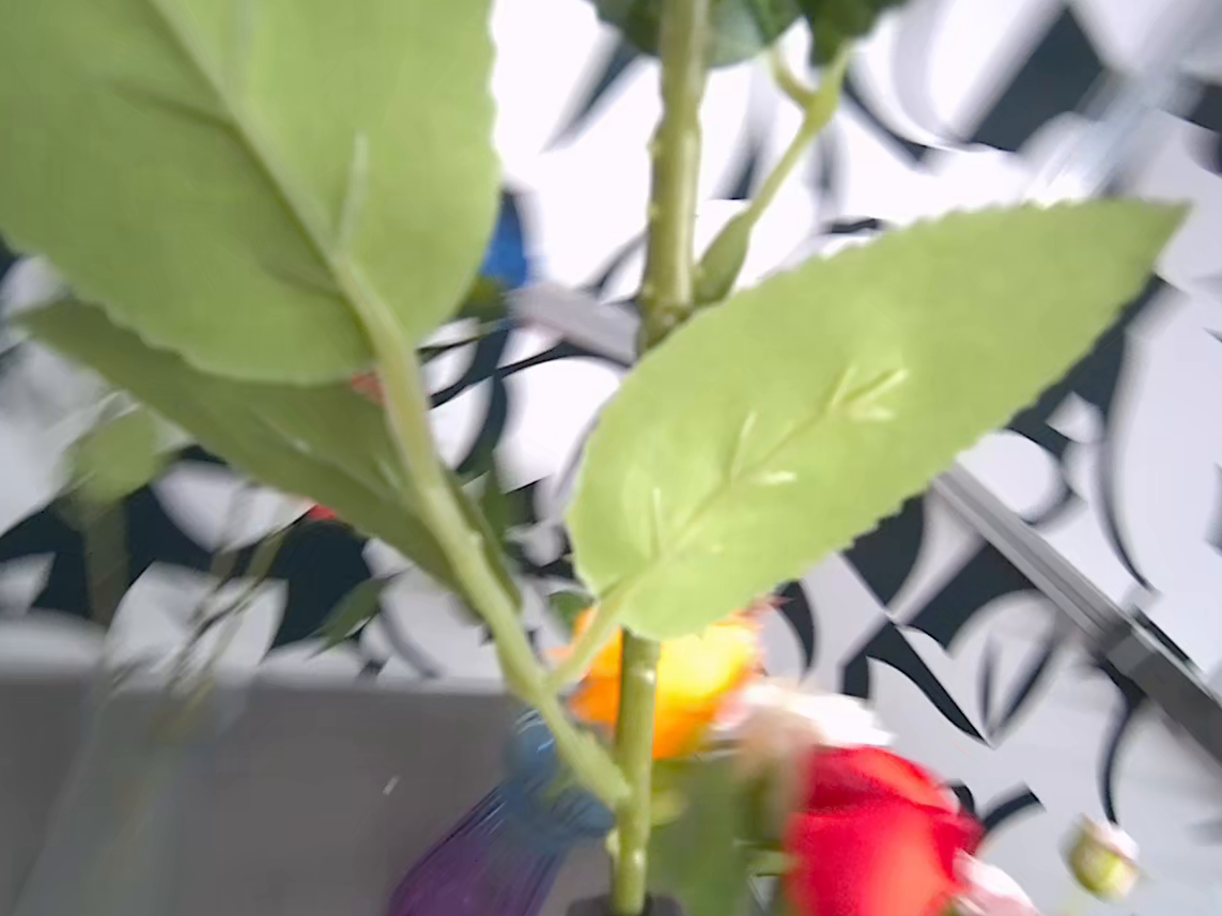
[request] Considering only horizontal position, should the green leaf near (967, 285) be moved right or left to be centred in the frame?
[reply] left
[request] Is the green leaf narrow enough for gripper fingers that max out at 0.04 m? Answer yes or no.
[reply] Yes
